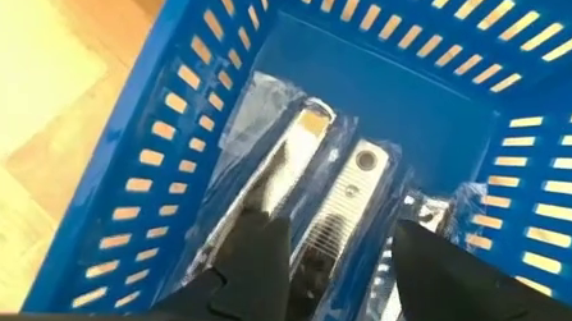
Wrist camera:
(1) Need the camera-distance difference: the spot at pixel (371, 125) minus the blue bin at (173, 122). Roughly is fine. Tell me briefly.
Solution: Roughly 4 centimeters farther from the camera.
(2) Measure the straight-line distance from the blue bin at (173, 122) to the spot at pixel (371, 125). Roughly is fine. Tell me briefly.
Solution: About 7 centimeters.
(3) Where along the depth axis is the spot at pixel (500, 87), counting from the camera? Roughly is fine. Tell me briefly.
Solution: Depth: 13 centimeters.
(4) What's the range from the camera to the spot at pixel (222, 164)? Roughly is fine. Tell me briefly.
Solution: 13 centimeters, roughly.
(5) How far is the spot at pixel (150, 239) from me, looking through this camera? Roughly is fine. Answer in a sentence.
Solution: I'd say 12 centimeters.
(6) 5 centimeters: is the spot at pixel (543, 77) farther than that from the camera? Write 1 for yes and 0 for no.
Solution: 1
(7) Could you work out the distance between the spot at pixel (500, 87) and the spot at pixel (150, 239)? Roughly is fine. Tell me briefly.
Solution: About 12 centimeters, straight-line.
